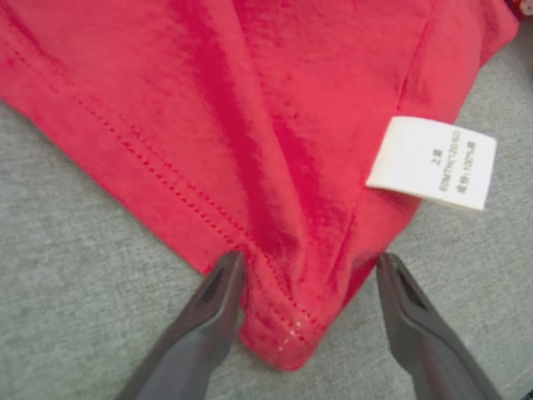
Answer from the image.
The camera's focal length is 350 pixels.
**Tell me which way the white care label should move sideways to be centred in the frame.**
left

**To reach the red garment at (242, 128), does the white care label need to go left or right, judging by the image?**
left

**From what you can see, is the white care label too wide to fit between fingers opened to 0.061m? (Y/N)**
N

